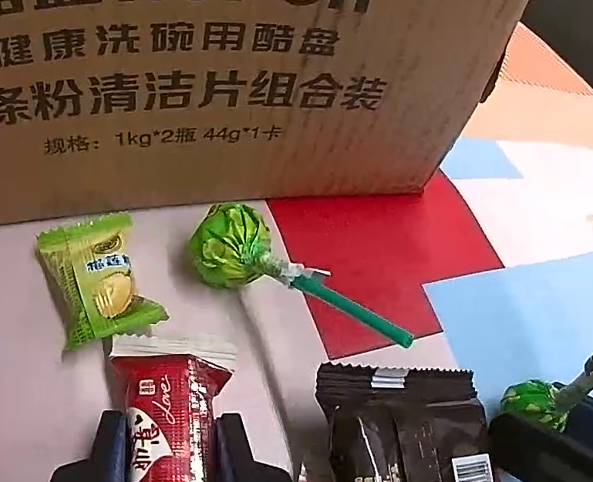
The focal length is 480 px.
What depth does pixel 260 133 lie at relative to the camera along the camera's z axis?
147 millimetres

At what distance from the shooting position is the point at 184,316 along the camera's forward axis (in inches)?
5.53

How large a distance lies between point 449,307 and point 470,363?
23 mm

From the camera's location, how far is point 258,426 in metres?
0.13

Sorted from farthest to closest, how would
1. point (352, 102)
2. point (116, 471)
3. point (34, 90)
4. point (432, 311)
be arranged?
point (432, 311) → point (352, 102) → point (34, 90) → point (116, 471)

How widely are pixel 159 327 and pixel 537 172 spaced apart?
0.763 feet

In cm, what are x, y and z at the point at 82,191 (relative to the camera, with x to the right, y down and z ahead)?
(-6.8, -1.7, 14.2)

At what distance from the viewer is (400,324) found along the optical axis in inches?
6.33

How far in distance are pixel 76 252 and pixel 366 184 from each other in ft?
0.36

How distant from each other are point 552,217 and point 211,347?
7.90 inches

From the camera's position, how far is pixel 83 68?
0.11 metres

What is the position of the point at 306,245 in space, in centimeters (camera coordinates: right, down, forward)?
(0.4, 0.2, 17.0)

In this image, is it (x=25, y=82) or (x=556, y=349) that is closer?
(x=25, y=82)

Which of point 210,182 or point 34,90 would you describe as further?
point 210,182

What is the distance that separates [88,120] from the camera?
0.12m

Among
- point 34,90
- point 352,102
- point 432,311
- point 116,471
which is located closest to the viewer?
point 116,471

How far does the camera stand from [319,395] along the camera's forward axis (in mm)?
112

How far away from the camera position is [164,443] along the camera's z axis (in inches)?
4.00

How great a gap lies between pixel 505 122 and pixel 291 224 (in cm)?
19.2

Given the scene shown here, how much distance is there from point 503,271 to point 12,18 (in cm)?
19.6

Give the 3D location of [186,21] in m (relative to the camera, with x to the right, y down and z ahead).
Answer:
(-0.024, -0.055, 0.107)

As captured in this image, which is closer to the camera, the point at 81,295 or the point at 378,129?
the point at 81,295

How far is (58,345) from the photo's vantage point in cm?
12.3
